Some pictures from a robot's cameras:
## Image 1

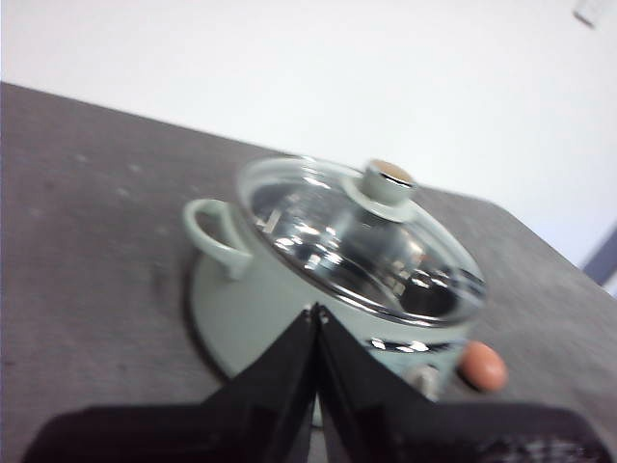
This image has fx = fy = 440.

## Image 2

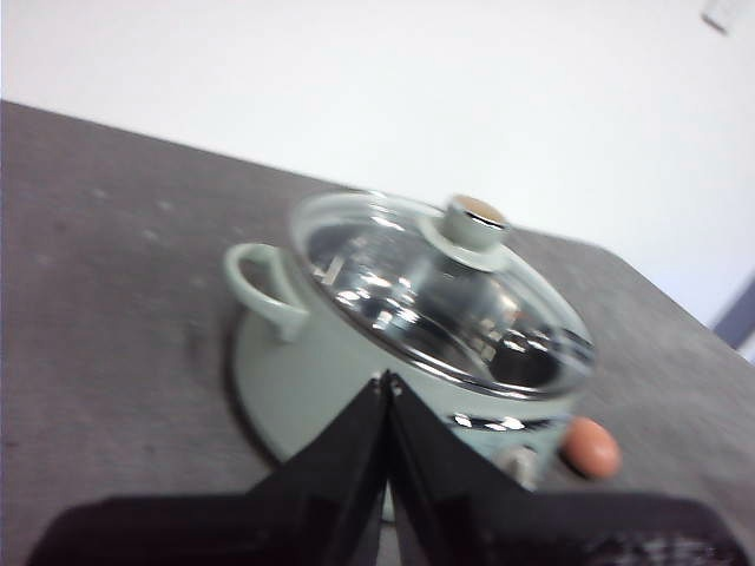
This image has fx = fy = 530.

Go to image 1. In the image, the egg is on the right.
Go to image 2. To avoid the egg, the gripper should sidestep left.
